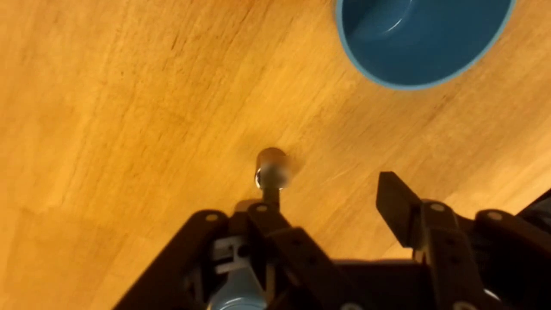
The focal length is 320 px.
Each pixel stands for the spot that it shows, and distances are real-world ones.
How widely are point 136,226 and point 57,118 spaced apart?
0.121 meters

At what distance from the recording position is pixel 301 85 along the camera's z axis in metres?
0.241

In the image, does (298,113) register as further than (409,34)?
Yes

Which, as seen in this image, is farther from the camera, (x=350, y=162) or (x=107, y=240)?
(x=107, y=240)

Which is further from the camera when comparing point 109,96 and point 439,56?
point 109,96

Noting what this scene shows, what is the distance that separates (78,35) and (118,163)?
0.106 metres

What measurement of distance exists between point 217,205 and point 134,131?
0.098m

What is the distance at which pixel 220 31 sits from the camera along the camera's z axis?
0.222 metres

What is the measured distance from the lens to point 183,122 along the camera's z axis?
0.256 m

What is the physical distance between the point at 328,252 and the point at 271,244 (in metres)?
0.248

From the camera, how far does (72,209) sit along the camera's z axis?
30.2 centimetres

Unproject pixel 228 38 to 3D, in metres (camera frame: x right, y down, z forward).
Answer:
(-0.034, -0.084, 0.225)

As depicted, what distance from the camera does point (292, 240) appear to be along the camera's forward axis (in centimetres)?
9.6

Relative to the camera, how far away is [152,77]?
0.238 meters

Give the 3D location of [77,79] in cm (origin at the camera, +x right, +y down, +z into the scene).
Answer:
(-15.1, -5.8, 24.0)

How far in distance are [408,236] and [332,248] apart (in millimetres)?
196

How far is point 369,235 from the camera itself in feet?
1.029

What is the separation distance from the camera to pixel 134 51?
0.229 meters

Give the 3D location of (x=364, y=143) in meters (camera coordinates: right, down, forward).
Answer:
(0.074, -0.011, 0.264)

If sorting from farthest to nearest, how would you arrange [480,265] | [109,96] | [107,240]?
[107,240] > [109,96] > [480,265]

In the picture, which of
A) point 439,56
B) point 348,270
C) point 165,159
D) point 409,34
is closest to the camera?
point 348,270

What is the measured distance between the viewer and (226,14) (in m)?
0.217

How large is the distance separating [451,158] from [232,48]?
0.663ft
